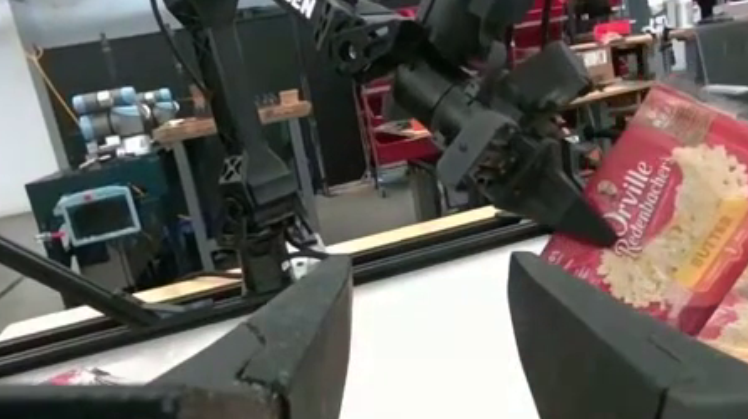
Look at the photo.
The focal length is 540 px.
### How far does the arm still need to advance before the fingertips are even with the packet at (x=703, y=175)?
About 0.214 m.

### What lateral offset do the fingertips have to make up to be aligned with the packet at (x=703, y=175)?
That's 0.188 m right.

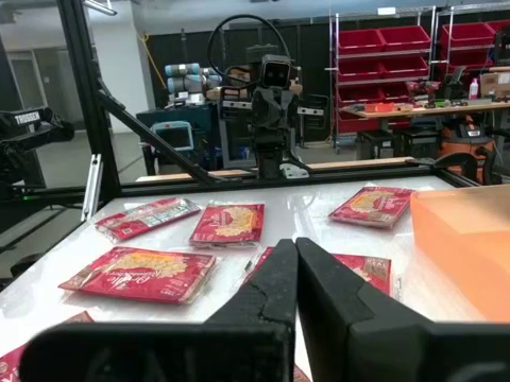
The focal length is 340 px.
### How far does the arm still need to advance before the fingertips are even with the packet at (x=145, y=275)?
About 0.257 m.

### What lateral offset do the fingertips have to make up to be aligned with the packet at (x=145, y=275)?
That's 0.150 m left.

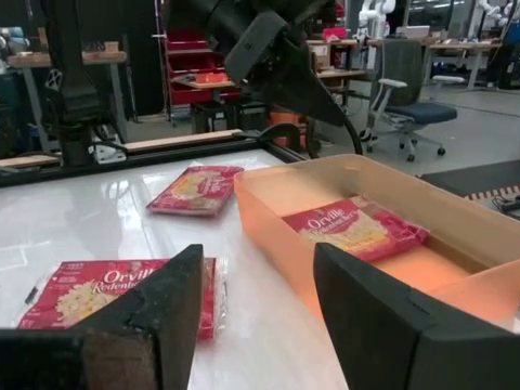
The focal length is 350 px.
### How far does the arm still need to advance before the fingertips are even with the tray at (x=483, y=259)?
About 0.189 m.

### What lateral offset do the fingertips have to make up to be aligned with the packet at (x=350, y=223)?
That's 0.134 m right.

